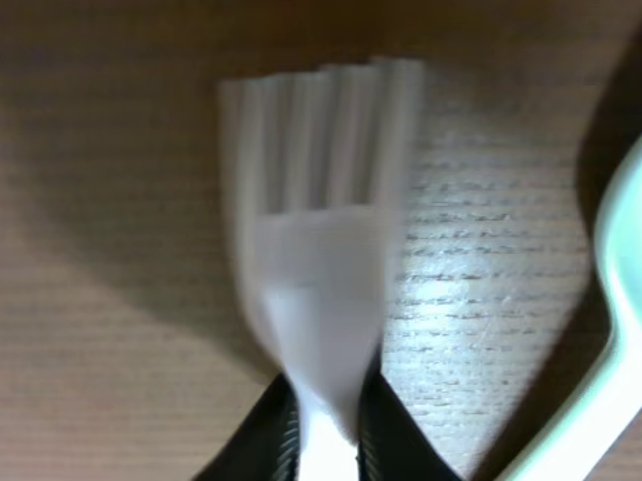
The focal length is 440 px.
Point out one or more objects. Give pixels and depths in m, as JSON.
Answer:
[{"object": "tines", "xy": [300, 154], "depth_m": 0.062}]

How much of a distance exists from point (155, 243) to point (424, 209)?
45mm

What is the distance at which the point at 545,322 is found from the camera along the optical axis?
8.5cm

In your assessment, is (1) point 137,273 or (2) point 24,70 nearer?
(2) point 24,70

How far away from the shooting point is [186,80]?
58 mm

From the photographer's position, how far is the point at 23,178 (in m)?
0.067

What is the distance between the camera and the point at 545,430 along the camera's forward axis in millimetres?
99

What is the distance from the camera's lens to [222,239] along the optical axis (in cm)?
7.3

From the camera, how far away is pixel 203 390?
3.87 inches

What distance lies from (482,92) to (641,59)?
0.020 metres

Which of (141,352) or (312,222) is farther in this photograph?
(141,352)

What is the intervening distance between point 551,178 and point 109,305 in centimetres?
8.1

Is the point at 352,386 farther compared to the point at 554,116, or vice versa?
the point at 352,386

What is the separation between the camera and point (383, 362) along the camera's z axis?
9.2 centimetres

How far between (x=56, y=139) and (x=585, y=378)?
0.355 ft

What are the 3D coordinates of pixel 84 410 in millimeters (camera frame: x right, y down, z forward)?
(-57, 41, 104)

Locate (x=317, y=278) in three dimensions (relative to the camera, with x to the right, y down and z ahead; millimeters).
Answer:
(-1, 6, 74)

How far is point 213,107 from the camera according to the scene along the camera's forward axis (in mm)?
60
